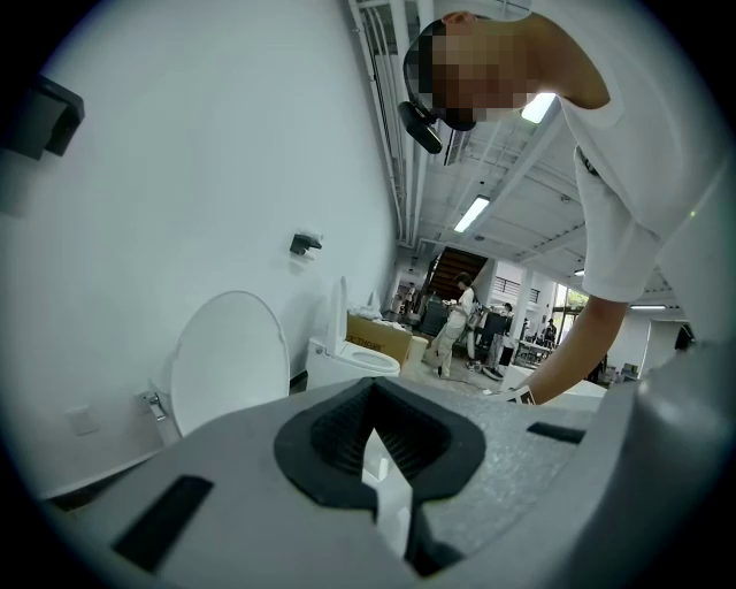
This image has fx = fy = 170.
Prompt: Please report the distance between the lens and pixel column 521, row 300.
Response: 354 cm

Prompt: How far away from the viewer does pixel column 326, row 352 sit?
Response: 109 cm

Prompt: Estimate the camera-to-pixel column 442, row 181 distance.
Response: 232 cm

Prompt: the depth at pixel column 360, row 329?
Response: 170 cm

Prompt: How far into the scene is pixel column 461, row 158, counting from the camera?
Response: 176 cm

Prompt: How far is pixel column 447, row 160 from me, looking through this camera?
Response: 163 cm

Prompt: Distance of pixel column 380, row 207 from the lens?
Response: 234 cm

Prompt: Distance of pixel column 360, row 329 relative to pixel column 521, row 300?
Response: 436 cm

